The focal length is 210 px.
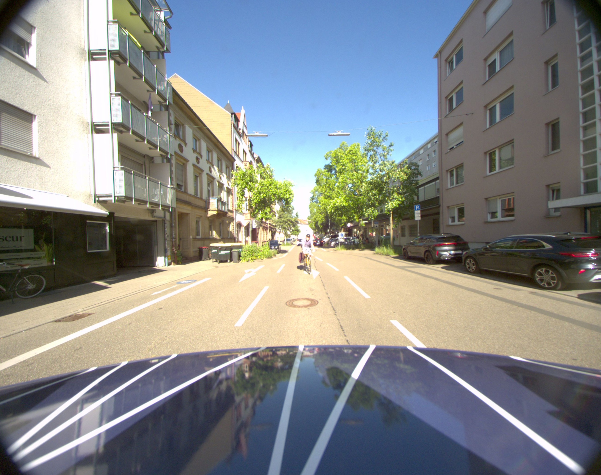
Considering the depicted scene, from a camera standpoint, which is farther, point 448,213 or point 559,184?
point 448,213

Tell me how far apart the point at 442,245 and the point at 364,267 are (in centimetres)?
387

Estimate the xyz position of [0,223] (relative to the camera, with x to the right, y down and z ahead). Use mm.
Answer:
(-9923, -539, 6959)

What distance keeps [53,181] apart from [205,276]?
20.0 ft

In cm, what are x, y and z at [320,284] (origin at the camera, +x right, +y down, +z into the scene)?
(68, 158, 750)

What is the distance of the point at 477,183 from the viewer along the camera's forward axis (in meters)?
13.2

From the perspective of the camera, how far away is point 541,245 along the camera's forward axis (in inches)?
237

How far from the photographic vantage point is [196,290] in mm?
7460

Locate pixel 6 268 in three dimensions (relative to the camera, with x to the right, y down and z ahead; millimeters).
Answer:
(-7897, 768, 5637)

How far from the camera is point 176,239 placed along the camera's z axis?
13430mm

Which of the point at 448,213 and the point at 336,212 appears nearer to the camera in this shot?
the point at 448,213

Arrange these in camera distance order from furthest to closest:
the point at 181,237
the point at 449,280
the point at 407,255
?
the point at 181,237
the point at 407,255
the point at 449,280

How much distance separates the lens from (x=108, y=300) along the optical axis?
6.40m

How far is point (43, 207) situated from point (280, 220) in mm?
35230

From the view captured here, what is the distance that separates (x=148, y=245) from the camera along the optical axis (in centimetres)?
1222

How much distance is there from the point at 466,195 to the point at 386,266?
321 inches

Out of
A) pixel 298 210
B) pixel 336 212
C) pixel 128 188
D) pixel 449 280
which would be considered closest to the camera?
pixel 449 280

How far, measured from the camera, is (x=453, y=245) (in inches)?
406

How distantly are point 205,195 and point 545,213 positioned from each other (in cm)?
2101

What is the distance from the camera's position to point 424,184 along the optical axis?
2249 cm

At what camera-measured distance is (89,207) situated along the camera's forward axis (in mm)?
8146

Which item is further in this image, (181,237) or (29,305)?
(181,237)

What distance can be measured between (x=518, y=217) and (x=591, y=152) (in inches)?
132
